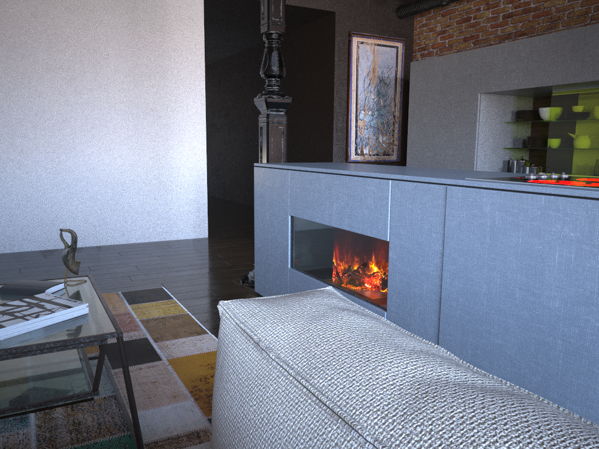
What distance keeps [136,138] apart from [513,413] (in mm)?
4818

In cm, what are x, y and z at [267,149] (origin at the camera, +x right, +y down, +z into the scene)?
(-22, -53, 347)

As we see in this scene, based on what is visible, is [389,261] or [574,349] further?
[389,261]

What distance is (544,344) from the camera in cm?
148

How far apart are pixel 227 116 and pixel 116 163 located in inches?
166

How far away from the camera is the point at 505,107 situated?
4720 mm

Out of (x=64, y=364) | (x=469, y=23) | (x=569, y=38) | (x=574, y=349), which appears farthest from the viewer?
(x=469, y=23)

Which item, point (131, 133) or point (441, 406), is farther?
point (131, 133)

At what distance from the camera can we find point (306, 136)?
256 inches

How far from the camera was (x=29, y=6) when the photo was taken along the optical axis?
436 cm

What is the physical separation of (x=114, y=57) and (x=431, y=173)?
3.69 meters

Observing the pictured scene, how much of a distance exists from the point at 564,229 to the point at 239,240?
13.3 feet

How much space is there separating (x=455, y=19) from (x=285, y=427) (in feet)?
19.2

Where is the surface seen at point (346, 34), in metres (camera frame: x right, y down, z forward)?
(0.52, -2.17, 5.83)

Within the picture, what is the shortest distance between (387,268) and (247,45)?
21.0 feet

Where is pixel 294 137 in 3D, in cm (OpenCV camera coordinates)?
(-6, -119, 677)

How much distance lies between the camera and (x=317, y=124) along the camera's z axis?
20.5 feet

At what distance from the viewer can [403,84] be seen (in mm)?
6302

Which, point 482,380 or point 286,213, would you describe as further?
point 286,213

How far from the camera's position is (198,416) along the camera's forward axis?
1.82 metres

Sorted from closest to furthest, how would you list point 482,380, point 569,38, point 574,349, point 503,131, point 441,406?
point 441,406 < point 482,380 < point 574,349 < point 569,38 < point 503,131

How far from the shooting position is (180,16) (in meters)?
4.95

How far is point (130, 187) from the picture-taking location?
496 centimetres
